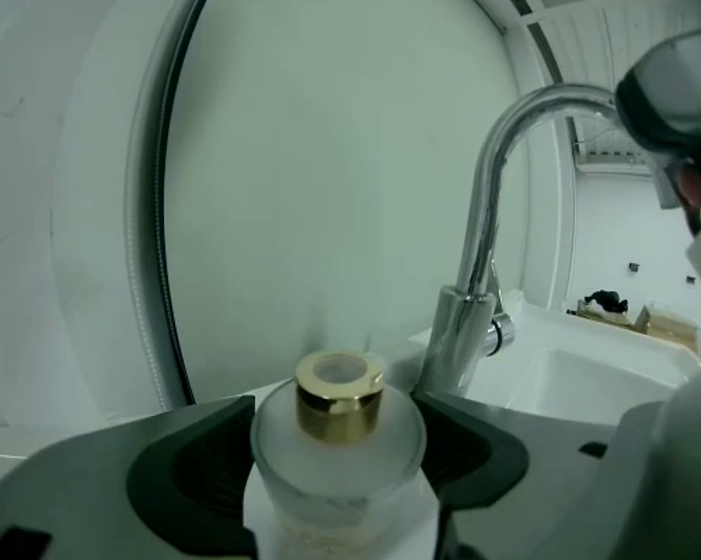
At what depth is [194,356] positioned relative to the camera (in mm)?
225

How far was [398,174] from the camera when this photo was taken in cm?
38.1

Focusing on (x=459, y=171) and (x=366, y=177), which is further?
(x=459, y=171)

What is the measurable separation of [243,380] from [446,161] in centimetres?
61.9

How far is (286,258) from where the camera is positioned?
284 millimetres

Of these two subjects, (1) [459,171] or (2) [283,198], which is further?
(1) [459,171]

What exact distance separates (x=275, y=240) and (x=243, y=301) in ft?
0.304

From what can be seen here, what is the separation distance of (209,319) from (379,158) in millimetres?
368

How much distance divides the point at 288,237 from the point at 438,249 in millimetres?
357

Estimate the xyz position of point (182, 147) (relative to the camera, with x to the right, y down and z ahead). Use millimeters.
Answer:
(-191, -159, 186)

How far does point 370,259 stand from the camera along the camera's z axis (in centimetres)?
37.1

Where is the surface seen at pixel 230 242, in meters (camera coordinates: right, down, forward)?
(-0.147, -0.048, 0.238)

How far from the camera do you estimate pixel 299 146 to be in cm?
26.9

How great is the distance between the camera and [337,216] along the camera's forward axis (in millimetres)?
320

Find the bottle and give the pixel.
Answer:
(339, 424)

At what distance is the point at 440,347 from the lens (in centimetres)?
17.1

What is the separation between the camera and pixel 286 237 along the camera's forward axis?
0.916 feet

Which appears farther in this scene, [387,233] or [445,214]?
[445,214]
